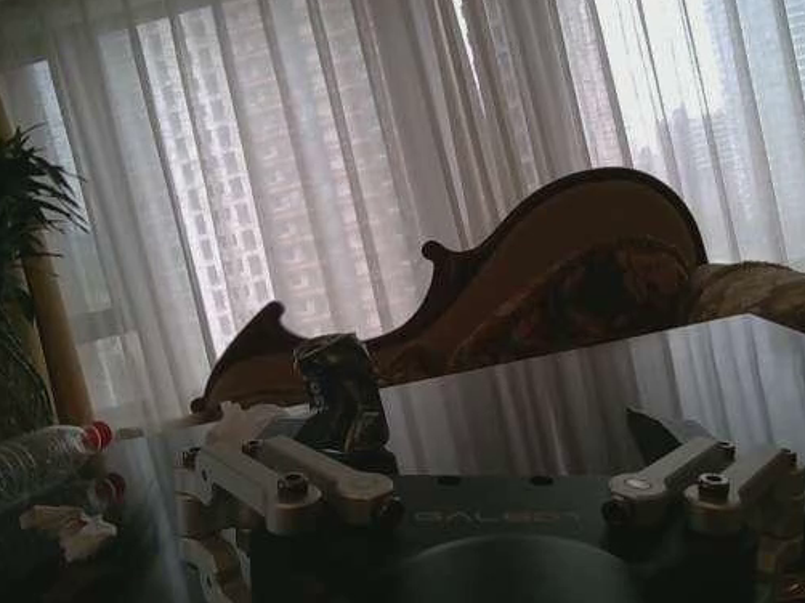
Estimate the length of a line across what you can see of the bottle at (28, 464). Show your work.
Actual span ≈ 5.5 cm
Opposite edges: (18, 436), (38, 489)
Apparent span = sqrt((38 - 18)^2 + (489 - 436)^2) = 57 px
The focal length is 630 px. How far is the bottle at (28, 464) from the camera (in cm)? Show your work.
Depth = focal length * actual span / apparent span = 630 * 5.5 / 57 = 60.8 cm
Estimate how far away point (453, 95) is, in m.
2.517
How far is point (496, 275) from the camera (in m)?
1.913
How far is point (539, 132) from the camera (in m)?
2.511
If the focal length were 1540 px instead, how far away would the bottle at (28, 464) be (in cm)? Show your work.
Depth = focal length * actual span / apparent span = 1540 * 5.5 / 57 = 148.6 cm
